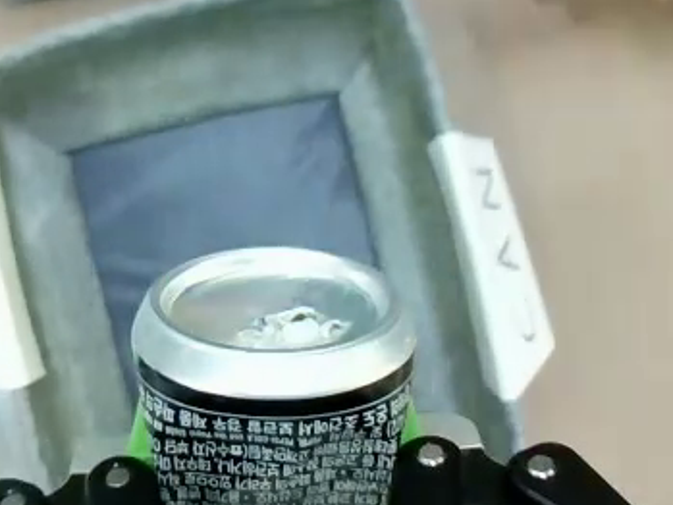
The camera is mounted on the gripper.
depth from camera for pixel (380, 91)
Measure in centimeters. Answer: I'd say 38.6 cm.
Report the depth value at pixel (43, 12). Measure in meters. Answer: Maybe 0.386 m.
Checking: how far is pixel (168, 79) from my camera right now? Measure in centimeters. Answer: About 36.9 cm.
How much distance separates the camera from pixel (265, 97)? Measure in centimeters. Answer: About 39.4 cm from the camera.
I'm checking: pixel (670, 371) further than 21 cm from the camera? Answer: yes
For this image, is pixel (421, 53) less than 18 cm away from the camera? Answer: no
